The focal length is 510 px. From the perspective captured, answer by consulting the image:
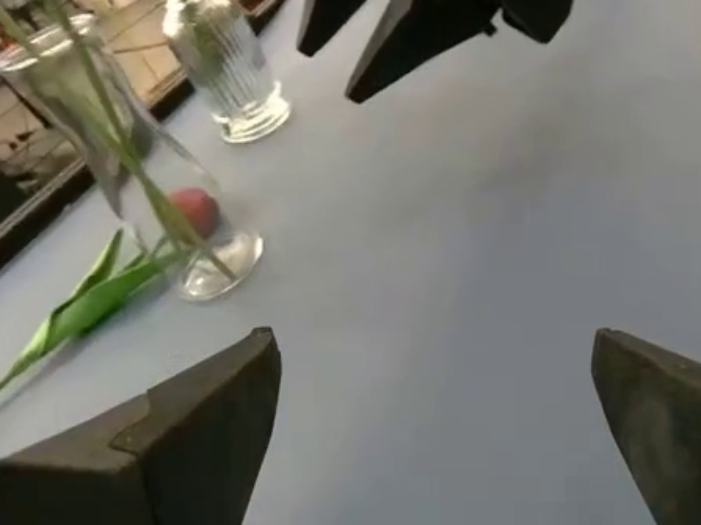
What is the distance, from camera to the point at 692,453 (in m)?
0.072

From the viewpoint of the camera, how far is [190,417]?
7.1cm

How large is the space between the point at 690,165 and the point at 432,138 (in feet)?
0.499

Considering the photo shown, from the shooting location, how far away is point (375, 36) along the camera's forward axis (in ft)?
0.817

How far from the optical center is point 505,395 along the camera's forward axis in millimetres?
188

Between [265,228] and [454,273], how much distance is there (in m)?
0.138

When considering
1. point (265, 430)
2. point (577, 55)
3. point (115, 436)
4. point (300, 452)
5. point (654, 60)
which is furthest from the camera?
point (577, 55)

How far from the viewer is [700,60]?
28.3 centimetres

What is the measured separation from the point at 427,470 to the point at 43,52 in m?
0.231

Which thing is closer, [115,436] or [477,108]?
[115,436]

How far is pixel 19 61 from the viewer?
0.737ft

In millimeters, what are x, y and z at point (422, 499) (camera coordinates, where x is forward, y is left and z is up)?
(174, -25, -82)

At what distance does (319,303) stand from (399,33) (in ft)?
0.452

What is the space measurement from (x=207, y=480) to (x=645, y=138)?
271 millimetres

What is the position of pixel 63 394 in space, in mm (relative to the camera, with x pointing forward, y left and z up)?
(287, 155, -71)

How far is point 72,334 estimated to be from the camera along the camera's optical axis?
321 millimetres

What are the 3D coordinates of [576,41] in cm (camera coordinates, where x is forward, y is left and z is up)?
(34.9, -16.2, 15.8)

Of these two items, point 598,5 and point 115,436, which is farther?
point 598,5

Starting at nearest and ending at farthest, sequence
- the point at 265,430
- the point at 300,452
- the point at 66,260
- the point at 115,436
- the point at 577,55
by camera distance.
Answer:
the point at 115,436, the point at 265,430, the point at 300,452, the point at 577,55, the point at 66,260

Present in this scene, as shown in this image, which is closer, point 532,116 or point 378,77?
point 378,77

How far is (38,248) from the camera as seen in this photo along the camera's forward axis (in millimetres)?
426

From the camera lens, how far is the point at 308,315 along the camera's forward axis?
25.8cm

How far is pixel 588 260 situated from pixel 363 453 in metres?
0.126
